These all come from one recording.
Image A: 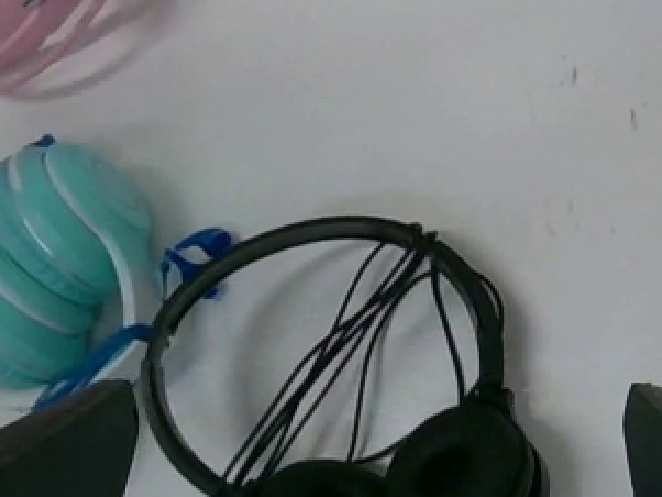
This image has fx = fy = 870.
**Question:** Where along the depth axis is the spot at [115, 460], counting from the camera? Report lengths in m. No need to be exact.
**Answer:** About 0.15 metres.

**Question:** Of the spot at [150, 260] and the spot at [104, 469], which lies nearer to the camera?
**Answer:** It's the spot at [104, 469].

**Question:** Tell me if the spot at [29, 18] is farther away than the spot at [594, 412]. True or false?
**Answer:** true

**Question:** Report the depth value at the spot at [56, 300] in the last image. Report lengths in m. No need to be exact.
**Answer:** Somewhere near 0.44 metres.

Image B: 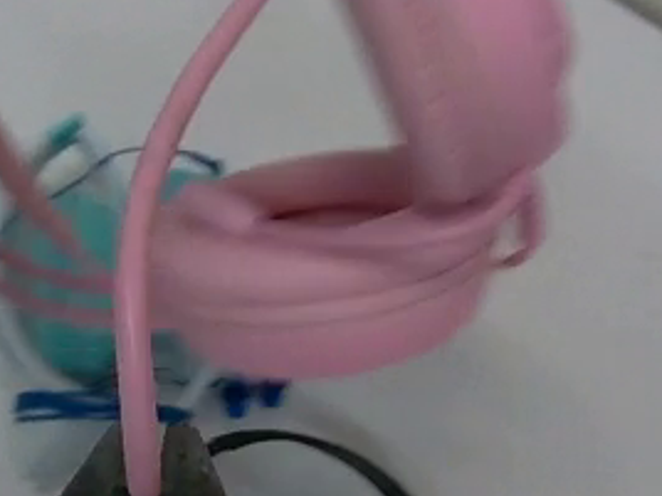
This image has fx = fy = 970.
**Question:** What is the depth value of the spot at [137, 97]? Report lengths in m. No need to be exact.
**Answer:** 0.56 metres or so.

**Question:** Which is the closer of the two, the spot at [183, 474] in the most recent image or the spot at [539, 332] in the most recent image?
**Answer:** It's the spot at [183, 474] in the most recent image.

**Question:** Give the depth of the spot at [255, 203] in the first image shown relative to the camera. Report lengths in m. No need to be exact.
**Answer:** I'd estimate 0.47 metres.

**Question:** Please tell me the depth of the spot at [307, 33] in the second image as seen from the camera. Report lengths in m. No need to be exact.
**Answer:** The camera is 0.60 metres from the spot at [307, 33] in the second image.

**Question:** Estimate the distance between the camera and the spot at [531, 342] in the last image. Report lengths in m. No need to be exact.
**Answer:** Approximately 0.57 metres.

